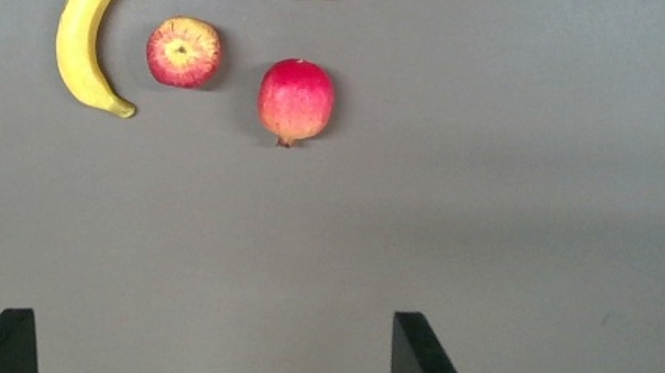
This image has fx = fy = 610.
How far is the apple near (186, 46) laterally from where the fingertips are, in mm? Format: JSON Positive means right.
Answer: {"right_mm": -53}
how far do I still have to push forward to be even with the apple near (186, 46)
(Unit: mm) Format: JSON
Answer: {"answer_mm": 425}
